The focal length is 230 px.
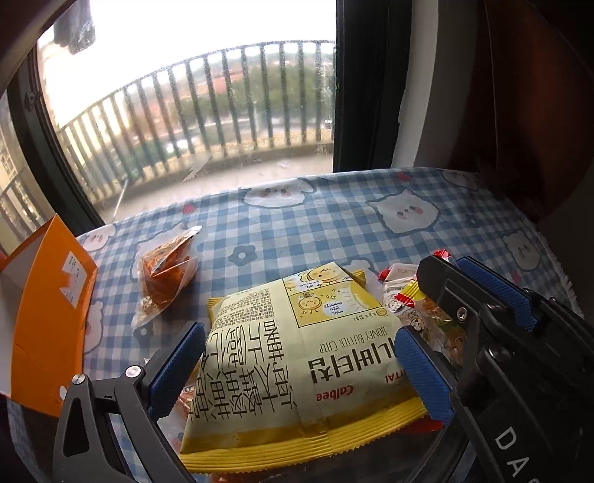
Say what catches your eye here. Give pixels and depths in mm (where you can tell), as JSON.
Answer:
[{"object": "orange open box", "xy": [48, 304]}, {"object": "blue checked tablecloth", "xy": [334, 222], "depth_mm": 279}, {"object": "small orange-red snack pack", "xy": [167, 275], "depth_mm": 190}]

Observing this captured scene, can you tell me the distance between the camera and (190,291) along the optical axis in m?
0.228

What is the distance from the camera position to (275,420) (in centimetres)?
8.9

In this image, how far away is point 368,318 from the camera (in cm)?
11.7

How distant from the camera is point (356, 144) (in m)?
0.475

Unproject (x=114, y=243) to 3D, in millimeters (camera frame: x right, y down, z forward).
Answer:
(-302, -25, 280)

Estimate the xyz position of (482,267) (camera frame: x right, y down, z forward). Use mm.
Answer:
(95, 4, 91)

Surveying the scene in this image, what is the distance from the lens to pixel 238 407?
9.1 centimetres

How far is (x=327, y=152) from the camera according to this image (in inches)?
20.77

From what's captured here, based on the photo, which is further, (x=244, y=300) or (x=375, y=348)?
(x=244, y=300)

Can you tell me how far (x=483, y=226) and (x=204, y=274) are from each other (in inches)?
15.90

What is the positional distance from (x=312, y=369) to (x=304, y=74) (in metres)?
0.511

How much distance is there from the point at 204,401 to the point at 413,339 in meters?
0.105

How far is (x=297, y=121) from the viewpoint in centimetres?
45.3

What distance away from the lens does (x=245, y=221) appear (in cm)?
28.9

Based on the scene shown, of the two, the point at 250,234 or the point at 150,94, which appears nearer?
the point at 250,234

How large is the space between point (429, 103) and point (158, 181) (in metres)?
0.637
